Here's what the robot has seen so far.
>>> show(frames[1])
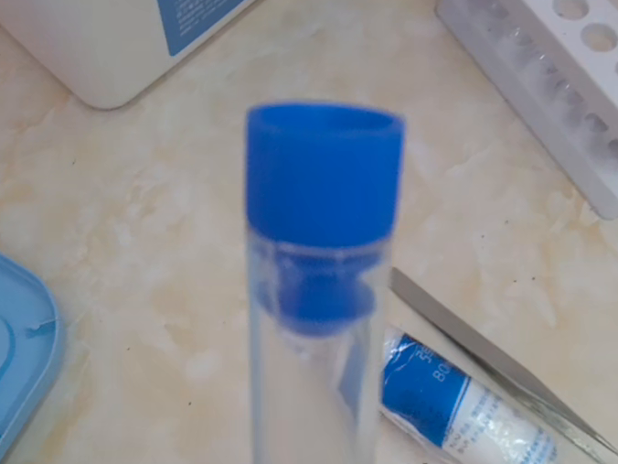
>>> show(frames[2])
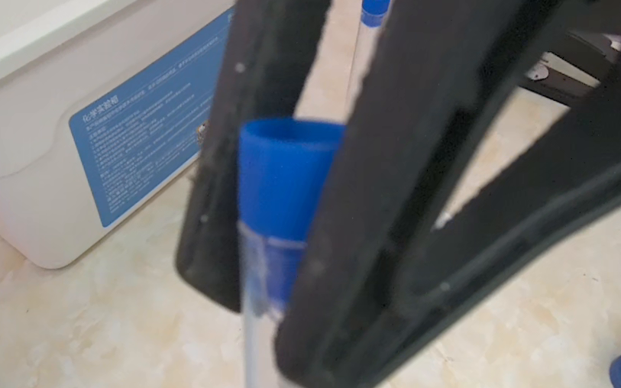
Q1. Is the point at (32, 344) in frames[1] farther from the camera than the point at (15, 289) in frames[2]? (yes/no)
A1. No.

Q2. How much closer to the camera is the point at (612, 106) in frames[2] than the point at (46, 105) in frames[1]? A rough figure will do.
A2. 0.28 m.

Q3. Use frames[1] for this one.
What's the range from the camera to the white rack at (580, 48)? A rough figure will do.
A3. 0.30 m.

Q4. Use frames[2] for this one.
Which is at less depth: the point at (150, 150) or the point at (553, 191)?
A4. The point at (553, 191).

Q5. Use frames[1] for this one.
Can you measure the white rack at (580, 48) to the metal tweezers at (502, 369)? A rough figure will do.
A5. 0.15 m.

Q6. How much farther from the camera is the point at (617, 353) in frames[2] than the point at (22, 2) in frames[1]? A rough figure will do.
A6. 0.08 m.

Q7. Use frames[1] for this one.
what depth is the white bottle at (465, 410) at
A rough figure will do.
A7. 0.24 m.

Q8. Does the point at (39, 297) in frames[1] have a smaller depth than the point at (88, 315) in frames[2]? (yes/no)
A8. Yes.

